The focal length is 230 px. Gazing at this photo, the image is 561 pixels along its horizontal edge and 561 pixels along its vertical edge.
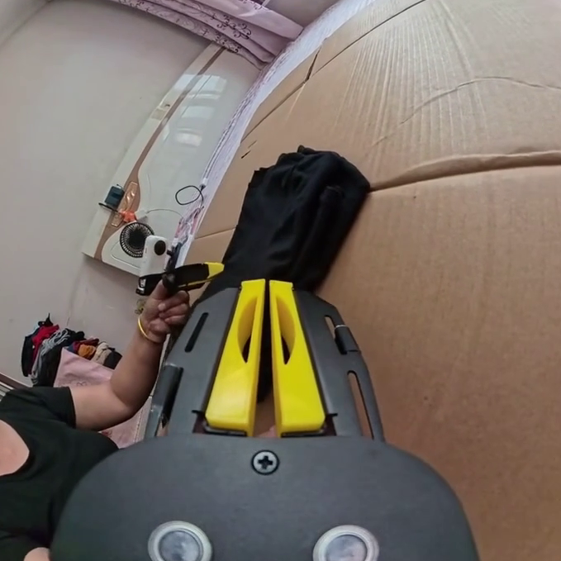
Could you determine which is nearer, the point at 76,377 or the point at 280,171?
the point at 280,171

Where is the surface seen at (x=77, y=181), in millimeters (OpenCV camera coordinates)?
(-1842, -924, 1486)

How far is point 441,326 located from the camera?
14.3 cm

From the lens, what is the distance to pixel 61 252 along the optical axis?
4.848ft

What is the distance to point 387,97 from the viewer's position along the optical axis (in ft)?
0.90

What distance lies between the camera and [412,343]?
158 mm

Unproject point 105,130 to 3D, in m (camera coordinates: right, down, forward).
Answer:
(-1.656, -1.457, 1.542)

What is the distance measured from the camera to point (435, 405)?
126 millimetres

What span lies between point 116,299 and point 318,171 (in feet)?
7.01

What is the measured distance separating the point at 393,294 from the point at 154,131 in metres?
2.45

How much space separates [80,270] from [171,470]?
233.0 centimetres

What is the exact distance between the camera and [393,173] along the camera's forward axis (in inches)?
8.96

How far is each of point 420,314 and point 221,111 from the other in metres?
2.60

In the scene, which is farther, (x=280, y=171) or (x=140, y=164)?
(x=140, y=164)

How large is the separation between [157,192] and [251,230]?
179.0cm

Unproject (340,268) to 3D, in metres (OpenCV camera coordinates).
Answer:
(0.067, -0.013, 0.251)

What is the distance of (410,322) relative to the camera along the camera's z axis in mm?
166

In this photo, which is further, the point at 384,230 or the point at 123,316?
the point at 123,316

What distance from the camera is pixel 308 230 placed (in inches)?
10.92

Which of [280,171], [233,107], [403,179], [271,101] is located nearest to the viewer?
[403,179]

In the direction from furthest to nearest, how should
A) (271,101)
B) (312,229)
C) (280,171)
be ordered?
(271,101) > (280,171) > (312,229)

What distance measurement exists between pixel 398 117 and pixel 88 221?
2315 millimetres

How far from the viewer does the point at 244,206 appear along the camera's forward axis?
527mm
